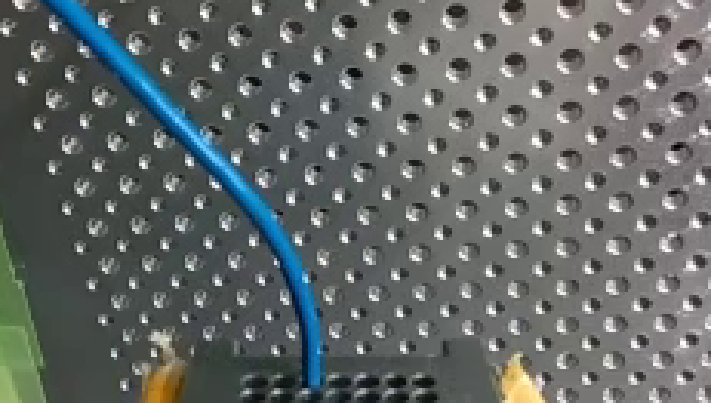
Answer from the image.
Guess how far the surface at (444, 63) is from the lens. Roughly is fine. 14 in.
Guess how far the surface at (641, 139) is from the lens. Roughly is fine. 14 in.
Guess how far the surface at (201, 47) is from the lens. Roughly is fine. 14 in.
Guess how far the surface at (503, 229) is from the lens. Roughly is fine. 15 in.
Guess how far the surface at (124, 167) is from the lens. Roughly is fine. 15 in.
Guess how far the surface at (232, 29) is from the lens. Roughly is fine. 14 in.
